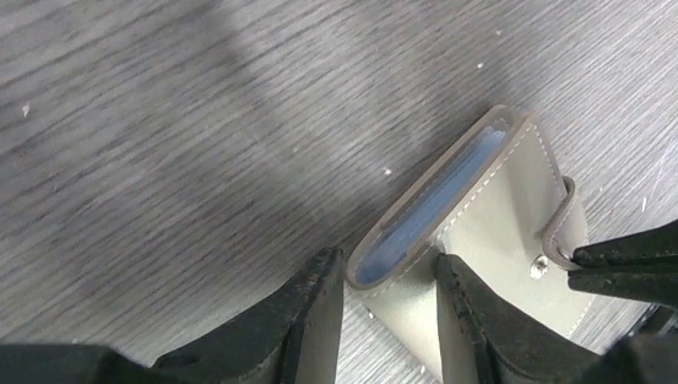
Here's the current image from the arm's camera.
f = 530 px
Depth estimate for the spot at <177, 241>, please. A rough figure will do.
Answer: 12 centimetres
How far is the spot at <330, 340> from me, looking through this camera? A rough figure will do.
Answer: 12 centimetres
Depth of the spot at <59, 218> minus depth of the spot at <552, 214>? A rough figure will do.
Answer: -6 centimetres
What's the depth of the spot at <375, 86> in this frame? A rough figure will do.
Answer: 14 centimetres
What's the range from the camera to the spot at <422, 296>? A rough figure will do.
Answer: 14 centimetres
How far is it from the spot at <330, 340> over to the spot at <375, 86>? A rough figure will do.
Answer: 7 centimetres
